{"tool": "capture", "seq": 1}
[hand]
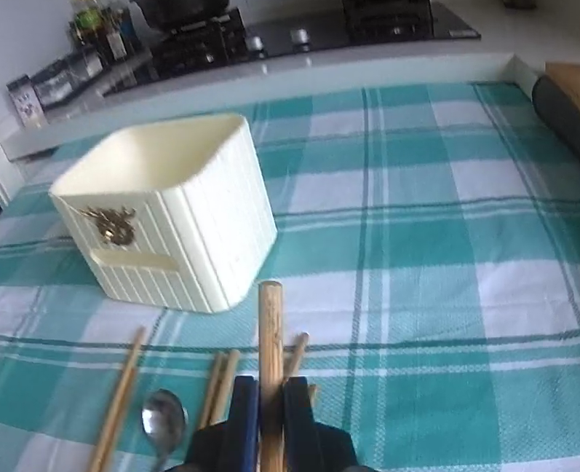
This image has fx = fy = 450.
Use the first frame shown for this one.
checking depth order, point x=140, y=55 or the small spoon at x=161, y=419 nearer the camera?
small spoon at x=161, y=419
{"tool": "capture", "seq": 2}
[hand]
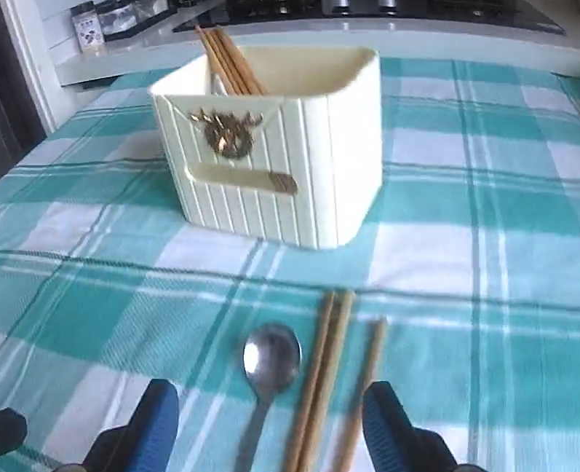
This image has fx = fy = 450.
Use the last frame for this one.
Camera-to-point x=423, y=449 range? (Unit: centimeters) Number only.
8.4
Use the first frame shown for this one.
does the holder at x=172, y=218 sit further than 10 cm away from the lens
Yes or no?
yes
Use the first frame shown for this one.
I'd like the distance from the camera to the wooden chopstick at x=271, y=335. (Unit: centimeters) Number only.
13.1
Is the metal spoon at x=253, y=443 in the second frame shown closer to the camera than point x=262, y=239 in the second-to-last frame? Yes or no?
yes
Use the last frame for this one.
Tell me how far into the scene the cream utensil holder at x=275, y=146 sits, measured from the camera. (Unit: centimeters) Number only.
29.8
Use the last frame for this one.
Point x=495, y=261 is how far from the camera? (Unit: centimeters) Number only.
31.4
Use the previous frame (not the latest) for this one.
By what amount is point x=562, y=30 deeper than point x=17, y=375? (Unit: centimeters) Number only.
36.1
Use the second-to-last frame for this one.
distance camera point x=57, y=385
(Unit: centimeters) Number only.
33.6
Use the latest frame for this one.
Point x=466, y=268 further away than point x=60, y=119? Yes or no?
no
